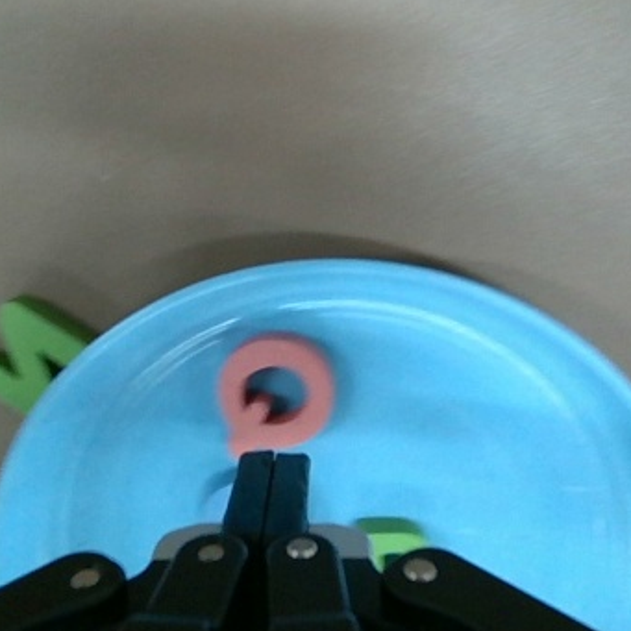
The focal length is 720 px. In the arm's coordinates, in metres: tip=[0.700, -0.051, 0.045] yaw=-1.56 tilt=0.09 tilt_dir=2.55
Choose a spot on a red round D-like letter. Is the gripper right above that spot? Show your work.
Red round D-like letter: pixel (272, 389)
Going straight down, the gripper lands at: (288, 416)
Gap right in the picture ≈ -0.005 m
Gap up in the picture ≈ 0.007 m
Picture right, in the arm's axes = (cos(yaw), sin(yaw)) = (cos(-1.56), sin(-1.56)) = (0.011, -1.000)
Picture up, in the arm's axes = (-sin(yaw), cos(yaw)) = (1.000, 0.011)
Move = gap right * picture right + gap up * picture up = -0.005 * (0.011, -1.000) + 0.007 * (1.000, 0.011) = (0.007, 0.005) m
Goal = tip + move = (0.700, -0.051) + (0.007, 0.005) = (0.707, -0.046) m
Length of the move = sqrt(0.007^2 + 0.005^2) = 0.009 m
Lined up (within 0.02 m)? 0.009 < 0.02, so yes
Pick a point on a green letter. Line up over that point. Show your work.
Green letter: pixel (391, 537)
Going straight down, the gripper lands at: (288, 416)
Gap right in the picture ≈ 0.030 m
Gap up in the picture ≈ -0.037 m
Picture right, in the arm's axes = (cos(yaw), sin(yaw)) = (cos(-1.56), sin(-1.56)) = (0.011, -1.000)
Picture up, in the arm's axes = (-sin(yaw), cos(yaw)) = (1.000, 0.011)
Move = gap right * picture right + gap up * picture up = 0.030 * (0.011, -1.000) + (-0.037) * (1.000, 0.011) = (-0.037, -0.030) m
Goal = tip + move = (0.700, -0.051) + (-0.037, -0.030) = (0.663, -0.081) m
Length of the move = sqrt((-0.037)^2 + (-0.030)^2) = 0.048 m
Lined up already (within 0.02 m)? 0.048 >= 0.02, so no
